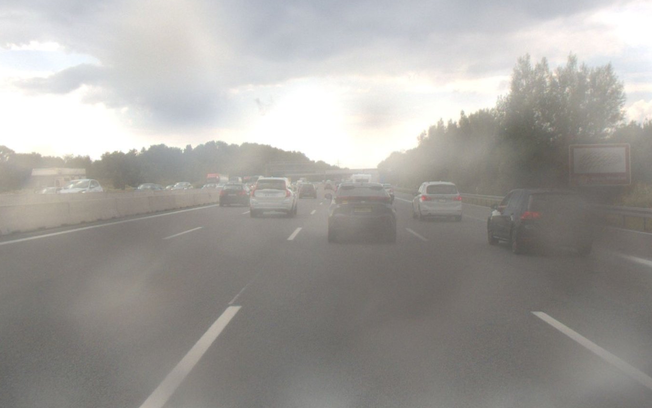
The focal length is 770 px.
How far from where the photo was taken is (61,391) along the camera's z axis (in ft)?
18.9

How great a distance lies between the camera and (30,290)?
35.9 ft

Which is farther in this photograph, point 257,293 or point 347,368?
point 257,293

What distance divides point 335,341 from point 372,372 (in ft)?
3.81

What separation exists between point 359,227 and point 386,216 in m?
0.70

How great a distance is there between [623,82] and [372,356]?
46774 millimetres

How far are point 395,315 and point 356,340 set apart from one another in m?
1.51

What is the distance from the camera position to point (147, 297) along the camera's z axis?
10212 mm

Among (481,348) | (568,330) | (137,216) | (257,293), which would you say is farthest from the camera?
(137,216)

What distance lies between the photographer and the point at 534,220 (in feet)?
52.6

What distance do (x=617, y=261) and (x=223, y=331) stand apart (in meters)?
10.4

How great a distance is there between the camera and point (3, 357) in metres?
6.67

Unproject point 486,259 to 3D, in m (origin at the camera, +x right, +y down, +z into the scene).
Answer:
(3.18, 1.05, 15.34)

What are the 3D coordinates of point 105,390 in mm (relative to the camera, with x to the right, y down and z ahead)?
(-1636, 1310, 5806)

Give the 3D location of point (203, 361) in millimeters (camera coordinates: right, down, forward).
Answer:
(-1040, 1269, 6636)

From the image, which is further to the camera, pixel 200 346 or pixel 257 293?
pixel 257 293

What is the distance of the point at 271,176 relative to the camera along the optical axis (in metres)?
33.3

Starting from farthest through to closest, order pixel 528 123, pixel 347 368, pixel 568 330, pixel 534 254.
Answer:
pixel 528 123 > pixel 534 254 > pixel 568 330 > pixel 347 368

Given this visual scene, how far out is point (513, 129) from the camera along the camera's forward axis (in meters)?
52.2

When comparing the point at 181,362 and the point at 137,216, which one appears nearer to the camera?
the point at 181,362

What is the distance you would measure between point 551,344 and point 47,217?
71.0 ft

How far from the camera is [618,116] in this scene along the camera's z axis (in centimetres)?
4887

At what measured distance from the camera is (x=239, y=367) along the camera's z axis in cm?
639
